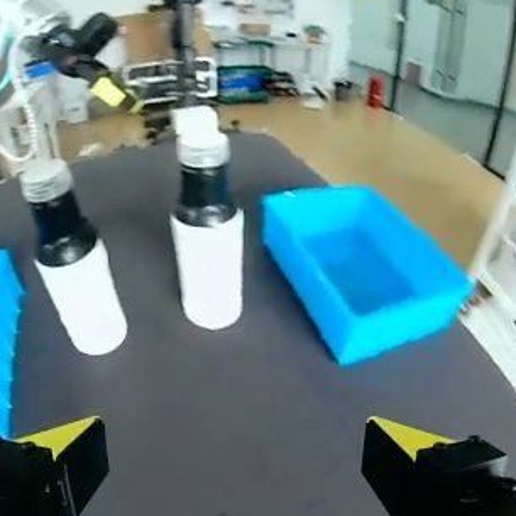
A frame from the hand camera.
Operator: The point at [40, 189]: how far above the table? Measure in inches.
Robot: Roughly 7.4 in.
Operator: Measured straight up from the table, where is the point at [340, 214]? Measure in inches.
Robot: Roughly 1.3 in.
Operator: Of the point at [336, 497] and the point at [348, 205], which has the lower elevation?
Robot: The point at [336, 497].
